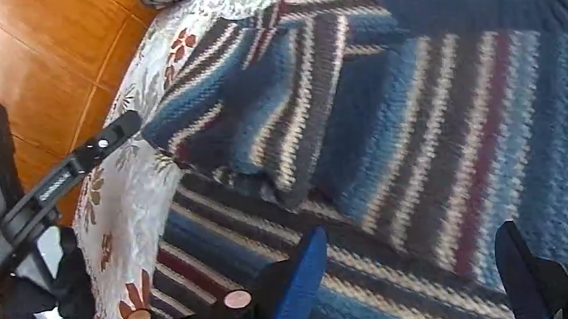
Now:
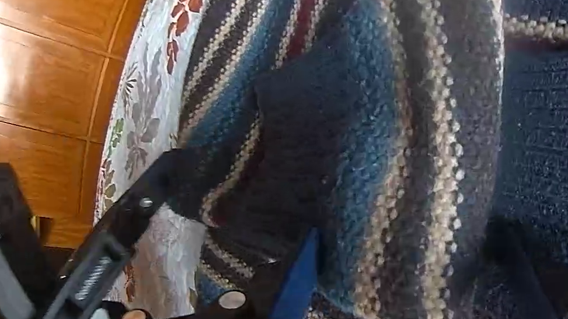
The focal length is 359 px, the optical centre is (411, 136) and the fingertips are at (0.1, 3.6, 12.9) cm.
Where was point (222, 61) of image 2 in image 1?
[206, 73]
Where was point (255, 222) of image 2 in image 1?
[200, 152]
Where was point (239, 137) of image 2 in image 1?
[205, 107]
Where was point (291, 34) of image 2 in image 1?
[250, 59]
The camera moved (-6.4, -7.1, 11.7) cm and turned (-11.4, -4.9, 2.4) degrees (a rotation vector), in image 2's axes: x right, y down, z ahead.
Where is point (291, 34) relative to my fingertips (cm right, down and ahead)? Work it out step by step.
Match in image 1: (250, 59)
Lens distortion: too large to triangulate
Depth by eye: about 17.8 cm
Right of the camera: about -6.4 cm
Down from the camera: about -5.4 cm
Offset = (right, down, depth) - fingertips = (-6.4, -5.4, 17.8) - (0.1, 3.6, 12.9) = (-6.5, -9.0, 4.9) cm
Between the fingers? no
